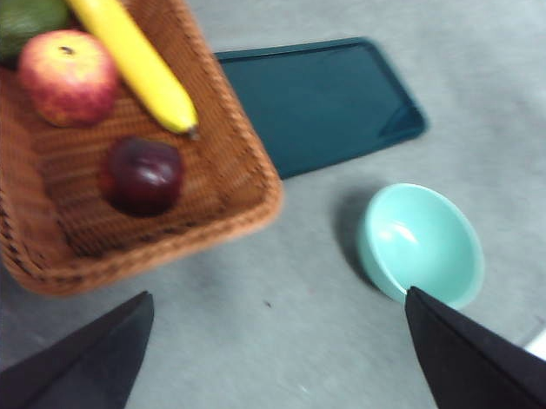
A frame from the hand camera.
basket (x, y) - x=249, y=144
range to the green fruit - 12.3 inches
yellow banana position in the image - x=136, y=62
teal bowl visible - yes
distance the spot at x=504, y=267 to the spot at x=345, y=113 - 10.2 inches
